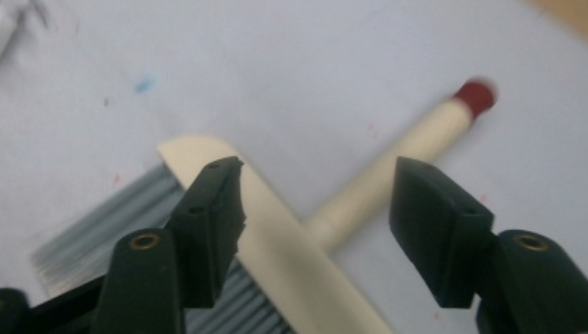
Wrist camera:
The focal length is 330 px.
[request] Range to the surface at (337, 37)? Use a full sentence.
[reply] In camera coordinates, the surface at (337, 37) has a depth of 23.0 cm.
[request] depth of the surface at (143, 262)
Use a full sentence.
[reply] The surface at (143, 262) appears at a camera distance of 6.3 cm.
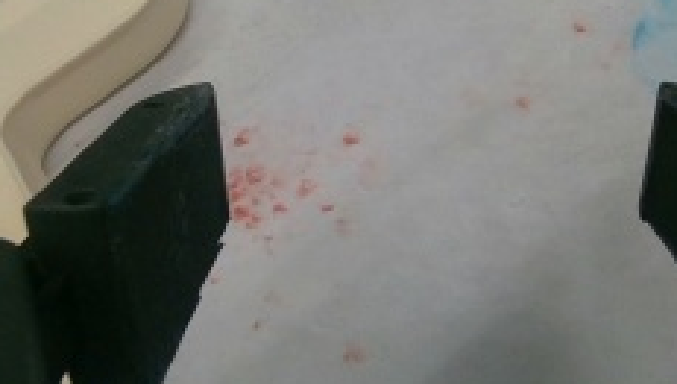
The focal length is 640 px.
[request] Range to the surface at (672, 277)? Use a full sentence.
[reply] In camera coordinates, the surface at (672, 277) has a depth of 12.2 cm.
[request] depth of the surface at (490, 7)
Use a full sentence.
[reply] The surface at (490, 7) appears at a camera distance of 17.9 cm.
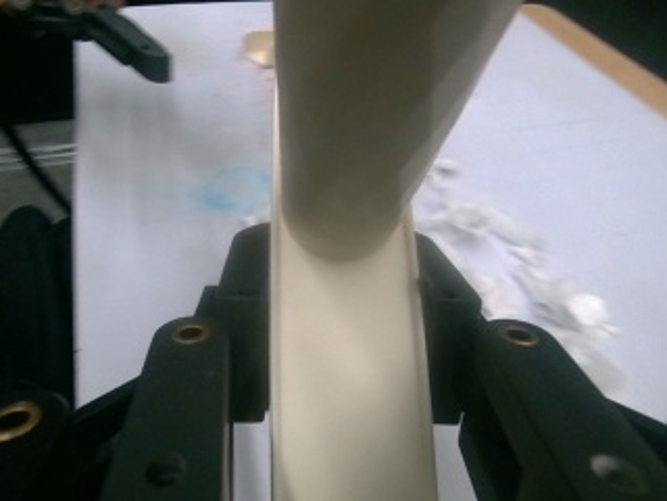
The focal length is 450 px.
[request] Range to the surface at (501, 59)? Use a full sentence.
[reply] In camera coordinates, the surface at (501, 59) has a depth of 46.8 cm.
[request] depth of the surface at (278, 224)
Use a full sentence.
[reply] The surface at (278, 224) appears at a camera distance of 9.3 cm.
